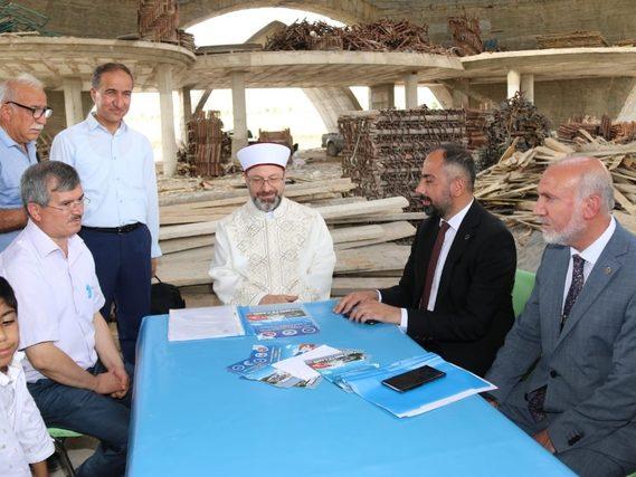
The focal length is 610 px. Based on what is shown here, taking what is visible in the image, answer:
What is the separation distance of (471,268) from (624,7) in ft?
90.1

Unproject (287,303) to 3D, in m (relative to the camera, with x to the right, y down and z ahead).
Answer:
(-0.17, 0.37, 3.49)

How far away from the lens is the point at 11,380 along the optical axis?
2477 millimetres

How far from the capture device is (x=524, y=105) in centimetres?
1664

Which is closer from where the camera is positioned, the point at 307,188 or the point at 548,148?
the point at 307,188

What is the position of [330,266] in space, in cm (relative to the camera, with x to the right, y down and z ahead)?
(8, 19, 422)

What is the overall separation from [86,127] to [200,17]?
21.0 metres

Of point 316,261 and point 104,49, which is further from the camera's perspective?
point 104,49

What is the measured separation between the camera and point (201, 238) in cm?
712

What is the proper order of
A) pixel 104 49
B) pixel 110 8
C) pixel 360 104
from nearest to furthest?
pixel 104 49 → pixel 110 8 → pixel 360 104

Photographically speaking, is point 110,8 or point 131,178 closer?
point 131,178

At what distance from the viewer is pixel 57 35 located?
1427 cm

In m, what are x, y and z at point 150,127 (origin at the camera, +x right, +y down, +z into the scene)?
(-8.95, -5.91, 32.11)

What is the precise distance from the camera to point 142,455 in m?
1.79

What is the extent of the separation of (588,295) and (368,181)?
8146 mm

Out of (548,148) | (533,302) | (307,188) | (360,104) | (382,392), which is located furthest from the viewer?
(360,104)

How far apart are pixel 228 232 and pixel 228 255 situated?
154 mm

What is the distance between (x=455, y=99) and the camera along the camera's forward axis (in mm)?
27055

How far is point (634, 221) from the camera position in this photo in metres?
7.55

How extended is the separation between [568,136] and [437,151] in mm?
14455

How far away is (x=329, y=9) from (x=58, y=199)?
25650 millimetres

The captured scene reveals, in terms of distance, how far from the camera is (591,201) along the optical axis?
104 inches

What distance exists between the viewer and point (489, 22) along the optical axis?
87.3 feet
